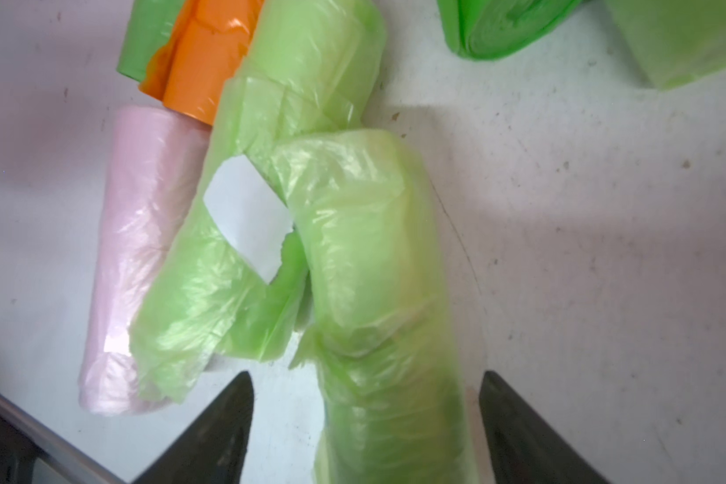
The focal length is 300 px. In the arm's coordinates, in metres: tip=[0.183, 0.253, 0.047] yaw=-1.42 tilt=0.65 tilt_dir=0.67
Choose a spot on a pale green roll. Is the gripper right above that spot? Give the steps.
Pale green roll: at (701, 11)
Where the gripper would land: (367, 388)
Gap right in the image ≈ 0.088 m
Gap up in the image ≈ 0.097 m
Image right, in the arm's axes = (cos(yaw), sin(yaw)) = (cos(-1.42), sin(-1.42)) = (0.150, -0.989)
Image up, in the arm's axes = (-sin(yaw), cos(yaw)) = (0.989, 0.150)
Move = gap right * image right + gap up * image up = 0.088 * (0.150, -0.989) + 0.097 * (0.989, 0.150) = (0.109, -0.072) m
Goal = tip + move = (0.183, 0.253) + (0.109, -0.072) = (0.292, 0.181) m
Distance to move = sqrt(0.109^2 + (-0.072)^2) = 0.131 m
Lined up (within 0.02 m)? 0.131 >= 0.02, so no
